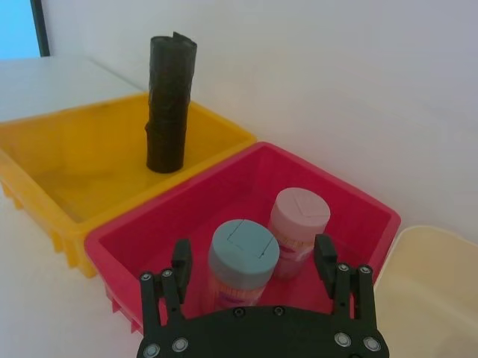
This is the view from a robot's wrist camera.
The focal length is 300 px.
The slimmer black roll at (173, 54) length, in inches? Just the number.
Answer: 6.5
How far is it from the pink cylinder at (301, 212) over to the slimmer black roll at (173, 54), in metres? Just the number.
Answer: 0.200
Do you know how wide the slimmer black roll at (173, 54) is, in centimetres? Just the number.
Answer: 4.4
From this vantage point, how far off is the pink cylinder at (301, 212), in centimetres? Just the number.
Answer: 25.6
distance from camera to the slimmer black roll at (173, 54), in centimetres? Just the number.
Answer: 29.4
